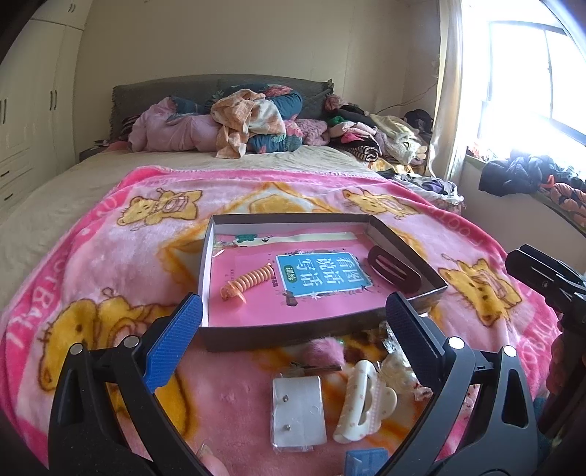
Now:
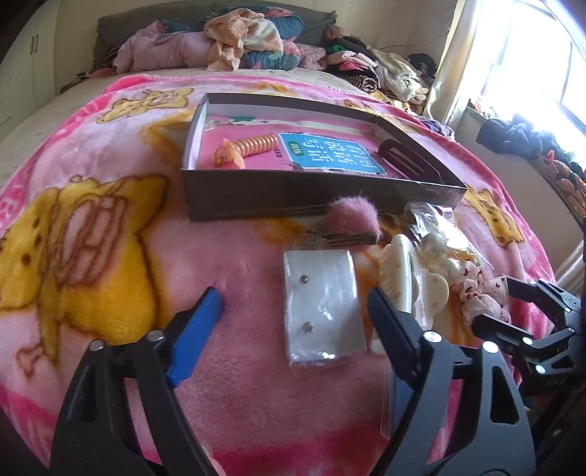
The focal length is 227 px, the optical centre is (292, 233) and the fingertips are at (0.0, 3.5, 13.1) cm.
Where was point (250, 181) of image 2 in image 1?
[249, 332]
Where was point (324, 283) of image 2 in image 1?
[298, 401]
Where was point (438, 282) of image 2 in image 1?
[390, 395]
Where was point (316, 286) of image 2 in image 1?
[292, 403]
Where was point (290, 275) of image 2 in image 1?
[276, 396]
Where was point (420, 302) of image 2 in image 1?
[372, 411]
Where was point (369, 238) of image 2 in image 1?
[334, 369]
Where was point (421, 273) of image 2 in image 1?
[378, 388]
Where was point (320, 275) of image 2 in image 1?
[296, 396]
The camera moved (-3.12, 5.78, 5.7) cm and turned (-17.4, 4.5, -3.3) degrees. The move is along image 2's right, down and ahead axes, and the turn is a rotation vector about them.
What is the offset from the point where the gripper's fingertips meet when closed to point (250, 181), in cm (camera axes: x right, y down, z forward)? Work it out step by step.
Same point in image 1: (249, 332)
Lens distortion: too large to triangulate
Estimated depth ≈ 13.3 cm
Right of the camera ≈ -2.6 cm
Down from the camera ≈ -3.2 cm
Offset = (right, down, depth) - fingertips = (-2.6, -3.2, 13.3) - (0.0, 3.5, 13.1) = (-2.6, -6.7, 0.2) cm
Between the fingers? no
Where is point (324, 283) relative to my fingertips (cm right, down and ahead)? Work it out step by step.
Same point in image 1: (298, 401)
Lens distortion: large, but it has little effect on this depth
Corrected for the turn = (298, 401) rotated by (17.4, -4.5, 3.3) degrees = (274, 311)
Shift in x = 274 - 324 = -50 px
Pixels from centre = 274 - 292 = -18 px
Depth = (focal length × move right - pixels from centre × move ahead) / shift = (227 × (-3.12) - (-18) × 5.7) / (-50) = (-708.24 - (-102.6)) / (-50) = -605.64 / (-50) = 12.1 cm
Right of the camera = (x - centre x) × depth / focal length = (324 - 292) × 12.1 / 227 = 1.7 cm
Down from the camera = (y - centre y) × depth / focal length = (283 - 233) × 12.1 / 227 = 2.7 cm
Offset = (right, down, depth) - fingertips = (1.7, 2.7, 12.1) - (0.0, 3.5, 13.1) = (1.7, -0.8, -1.0) cm
Between the fingers? yes
